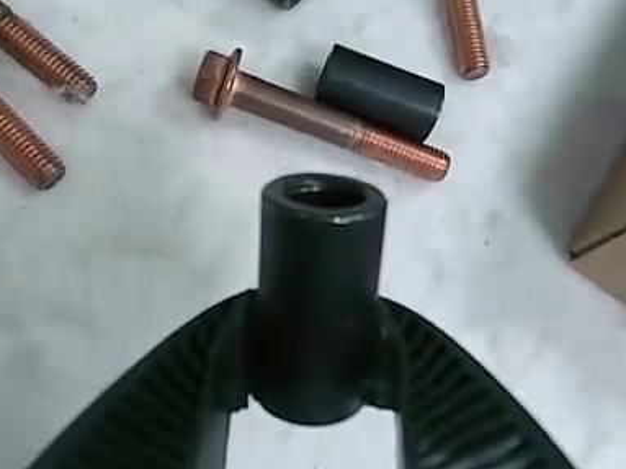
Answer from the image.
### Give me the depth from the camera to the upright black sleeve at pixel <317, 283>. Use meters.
~0.113 m.

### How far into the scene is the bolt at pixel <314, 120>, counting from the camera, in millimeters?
~197 mm.

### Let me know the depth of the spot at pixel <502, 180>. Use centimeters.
~21.1 cm.

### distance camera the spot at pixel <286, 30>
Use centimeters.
~21.7 cm.

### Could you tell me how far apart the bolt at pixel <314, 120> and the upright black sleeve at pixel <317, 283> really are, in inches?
~3.6 in.

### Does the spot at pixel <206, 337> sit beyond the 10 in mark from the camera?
No.

